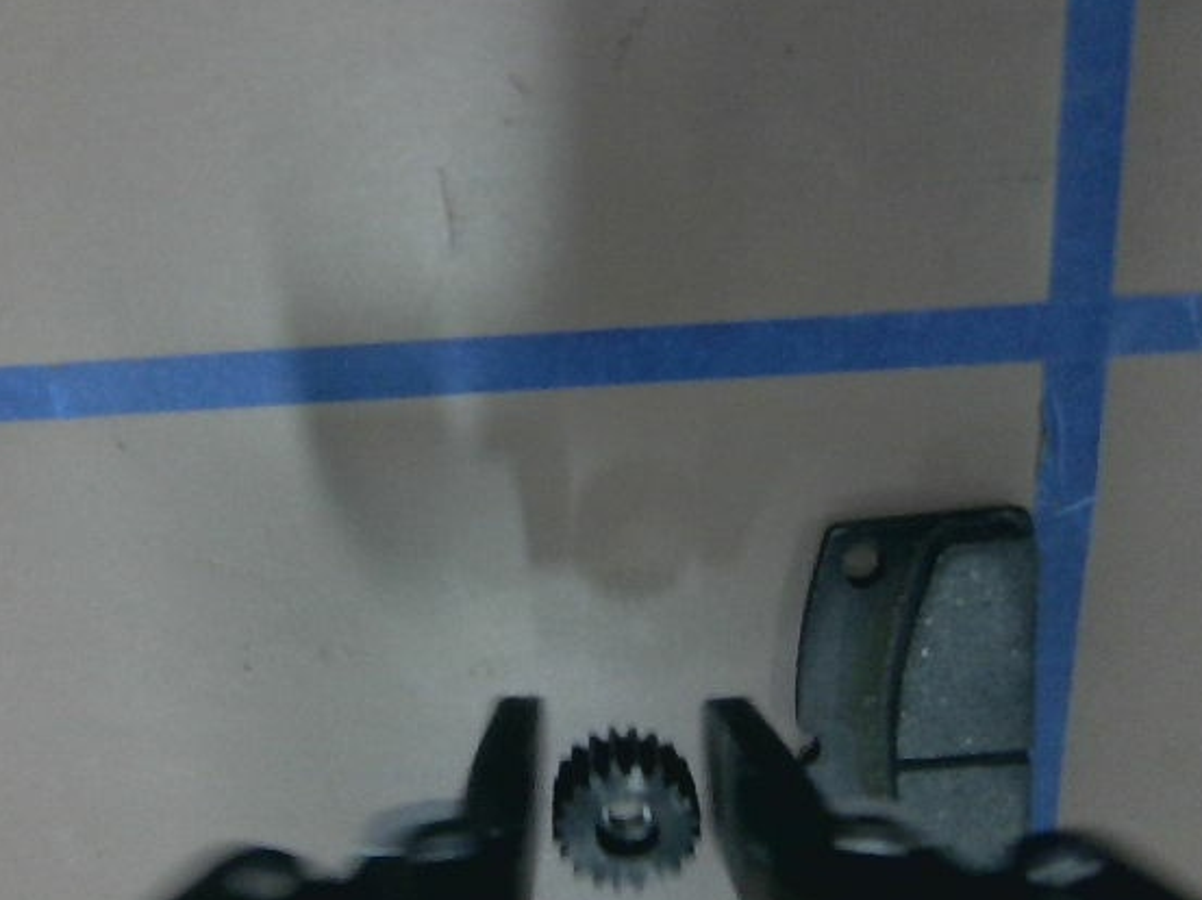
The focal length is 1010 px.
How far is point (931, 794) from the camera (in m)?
0.184
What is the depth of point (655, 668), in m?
0.188
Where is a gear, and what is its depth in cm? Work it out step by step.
Location: (622, 790)
Edge pixels: (553, 808), (696, 808)
Apparent size = 696 - 553 = 143 px
True size ≈ 2.3 cm
Distance from the camera = focal length · true size / apparent size = 1010 · 2.3 / 143 = 16.2 cm
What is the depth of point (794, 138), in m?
0.156
